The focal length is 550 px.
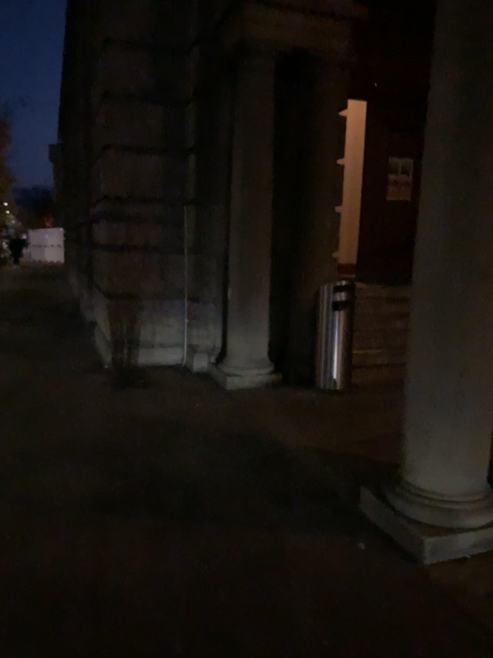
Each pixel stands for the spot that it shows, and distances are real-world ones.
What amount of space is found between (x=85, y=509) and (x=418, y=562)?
5.47 ft

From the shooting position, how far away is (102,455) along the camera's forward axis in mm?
3582

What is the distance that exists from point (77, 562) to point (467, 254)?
2.16m

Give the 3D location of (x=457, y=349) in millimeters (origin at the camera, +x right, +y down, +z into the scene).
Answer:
(952, 125, 2479)

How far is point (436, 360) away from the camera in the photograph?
8.38 feet

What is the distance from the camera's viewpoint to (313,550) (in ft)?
8.32

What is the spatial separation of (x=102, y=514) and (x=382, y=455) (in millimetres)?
1868

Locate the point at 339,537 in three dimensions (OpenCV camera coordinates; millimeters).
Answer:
(449, 1035, 2650)

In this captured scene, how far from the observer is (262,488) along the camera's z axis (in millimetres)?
3148

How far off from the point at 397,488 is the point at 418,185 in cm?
147

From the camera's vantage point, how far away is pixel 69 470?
131 inches

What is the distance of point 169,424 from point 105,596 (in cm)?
205

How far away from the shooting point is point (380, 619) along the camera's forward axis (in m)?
2.08

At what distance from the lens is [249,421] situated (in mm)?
4316

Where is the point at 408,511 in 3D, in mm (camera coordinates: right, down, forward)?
(777, 905, 2631)

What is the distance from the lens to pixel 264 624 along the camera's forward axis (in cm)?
205

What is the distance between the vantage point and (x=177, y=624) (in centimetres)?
204
